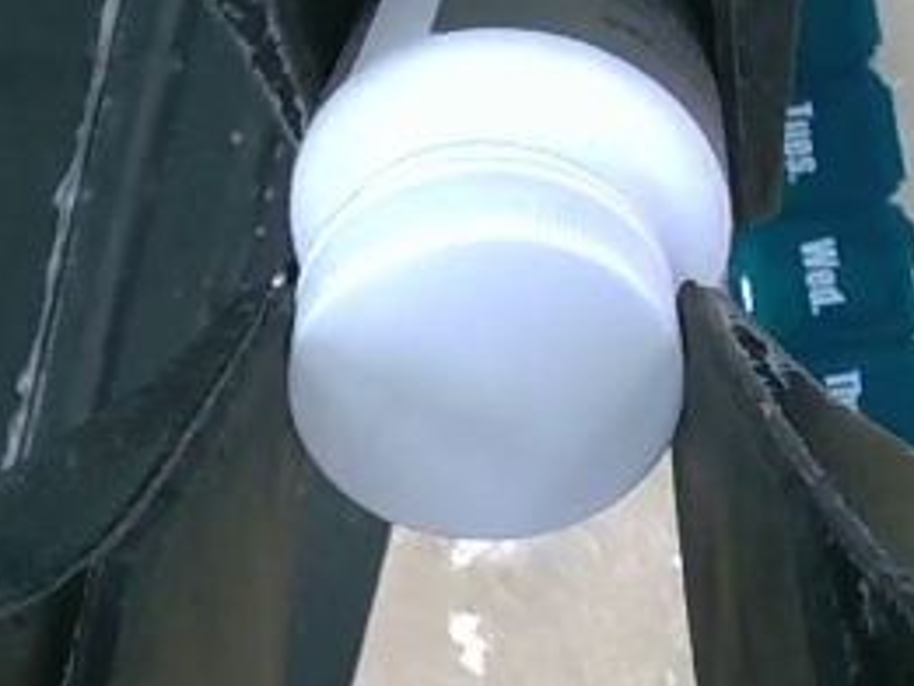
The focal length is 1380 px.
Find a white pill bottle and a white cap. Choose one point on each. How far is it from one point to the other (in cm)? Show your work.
White pill bottle: pixel (513, 197), depth: about 13.1 cm
White cap: pixel (488, 372), depth: about 13.2 cm
Difference in the image plane: about 1.7 cm
Depth difference = 13.2 - 13.1 = 0.1 cm
Distance = sqrt(difference in the image plane^2 + depth difference^2) = sqrt(1.7^2 + 0.1^2) = 1.7 cm
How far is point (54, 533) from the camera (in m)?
0.081
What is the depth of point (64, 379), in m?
0.355
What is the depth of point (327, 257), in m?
0.134
